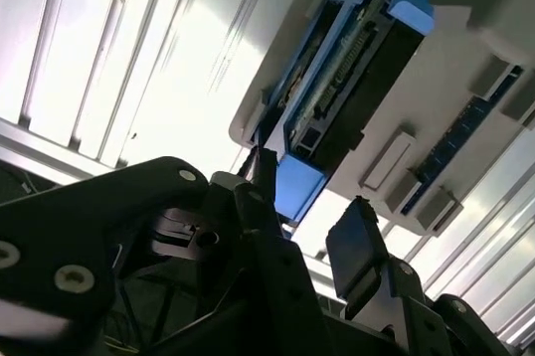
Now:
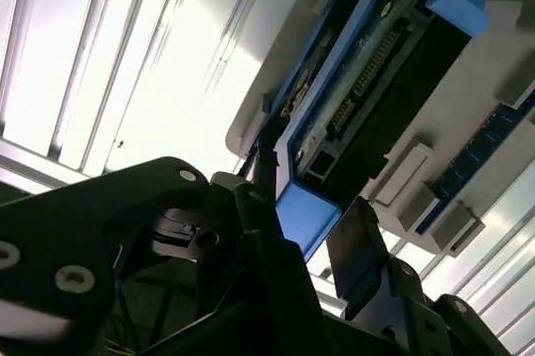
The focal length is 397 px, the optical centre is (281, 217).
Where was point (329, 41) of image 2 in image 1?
[319, 41]
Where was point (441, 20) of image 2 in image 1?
[399, 22]
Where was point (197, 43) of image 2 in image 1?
[203, 44]
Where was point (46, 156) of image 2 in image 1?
[67, 147]
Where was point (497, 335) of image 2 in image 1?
[481, 314]
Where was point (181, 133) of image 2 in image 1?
[189, 126]
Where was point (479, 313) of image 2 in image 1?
[464, 293]
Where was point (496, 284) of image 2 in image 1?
[478, 265]
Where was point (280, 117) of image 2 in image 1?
[278, 108]
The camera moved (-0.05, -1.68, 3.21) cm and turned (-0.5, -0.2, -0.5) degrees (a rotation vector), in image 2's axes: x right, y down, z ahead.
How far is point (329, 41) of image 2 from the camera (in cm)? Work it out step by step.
In image 1: (319, 41)
Lens distortion: small
Without the rotation = (319, 41) rotated by (0.5, 0.2, 0.5) degrees = (322, 37)
Disparity in x = 322 - 329 = -7 px, too small to triangulate
Depth ~ 18.5 cm
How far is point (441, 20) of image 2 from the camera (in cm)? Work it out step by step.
In image 1: (399, 22)
Lens distortion: small
Without the rotation = (399, 22) rotated by (0.5, 0.2, 0.5) degrees = (403, 19)
Disparity in x = 403 - 441 = -38 px
Pixels from centre = 403 - 281 = 122 px
Depth = (focal length * move right - pixels from centre * move ahead) / disparity = (397 * (-0.05) - 122 * 3.21) / (-38) = (-19.85 - 391.62) / (-38) = -411.47 / (-38) = 10.8 cm
